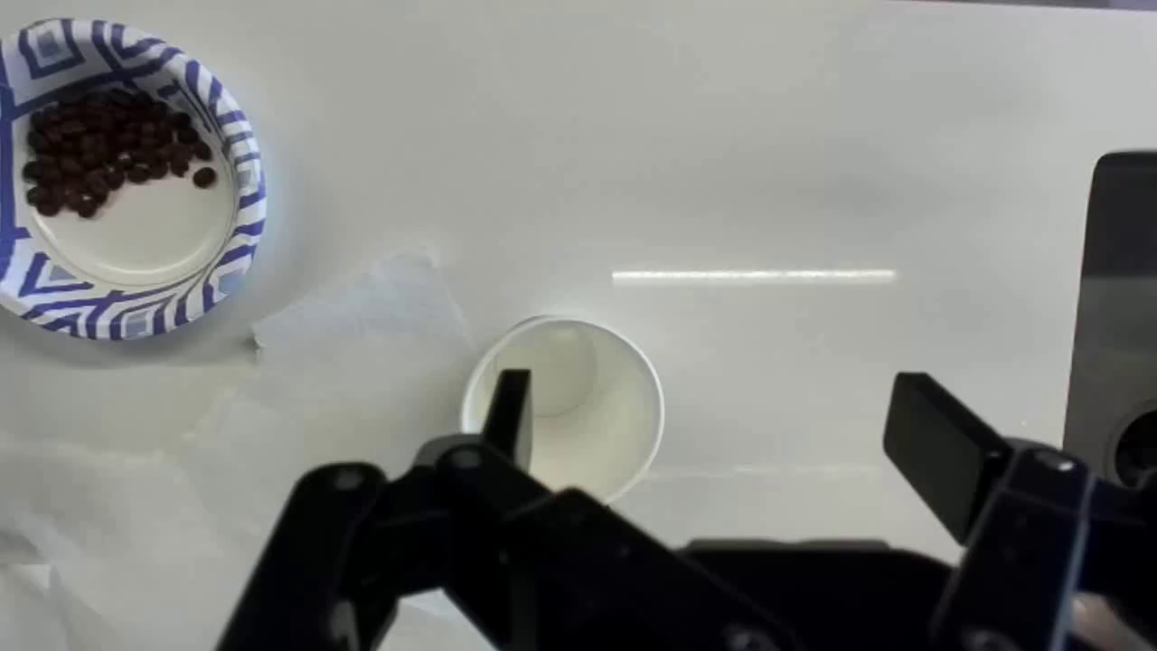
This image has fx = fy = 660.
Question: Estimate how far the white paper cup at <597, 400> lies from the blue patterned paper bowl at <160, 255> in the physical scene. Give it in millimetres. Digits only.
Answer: 249

